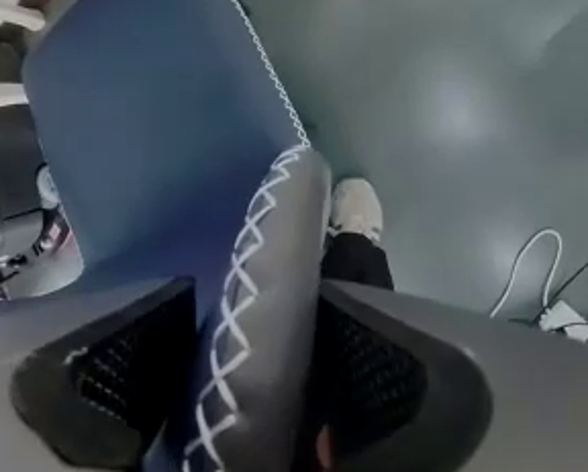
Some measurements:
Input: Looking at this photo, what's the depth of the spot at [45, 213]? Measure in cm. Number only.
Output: 81
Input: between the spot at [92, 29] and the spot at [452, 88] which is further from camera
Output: spot at [452, 88]
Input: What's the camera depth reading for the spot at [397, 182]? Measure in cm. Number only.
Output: 74
